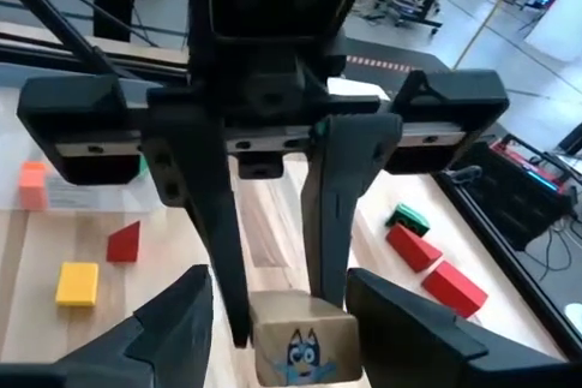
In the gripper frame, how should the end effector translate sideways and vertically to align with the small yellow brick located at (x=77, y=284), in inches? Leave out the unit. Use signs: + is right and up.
[-6.0, -4.4]
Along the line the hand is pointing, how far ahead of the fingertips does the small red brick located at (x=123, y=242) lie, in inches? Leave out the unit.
9.5
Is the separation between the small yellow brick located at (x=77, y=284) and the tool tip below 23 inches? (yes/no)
yes
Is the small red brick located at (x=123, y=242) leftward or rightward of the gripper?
left
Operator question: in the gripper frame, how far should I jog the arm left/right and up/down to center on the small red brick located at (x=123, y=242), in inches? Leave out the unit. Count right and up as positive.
[-5.0, -3.9]
